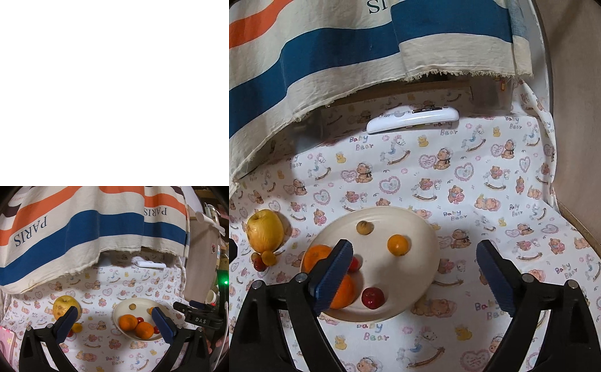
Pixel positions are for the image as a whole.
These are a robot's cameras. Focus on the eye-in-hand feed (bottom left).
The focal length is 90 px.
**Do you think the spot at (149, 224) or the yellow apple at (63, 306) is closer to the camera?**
the yellow apple at (63, 306)

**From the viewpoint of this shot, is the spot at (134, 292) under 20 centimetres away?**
Nope.

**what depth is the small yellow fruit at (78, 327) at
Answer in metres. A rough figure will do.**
Looks like 0.20 metres.

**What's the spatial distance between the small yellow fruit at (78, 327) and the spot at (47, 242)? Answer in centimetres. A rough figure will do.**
Best guess: 23 centimetres.

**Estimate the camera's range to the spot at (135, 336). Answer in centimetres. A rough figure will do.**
About 19 centimetres from the camera.

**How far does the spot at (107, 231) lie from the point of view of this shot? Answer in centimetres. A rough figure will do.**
Close to 21 centimetres.

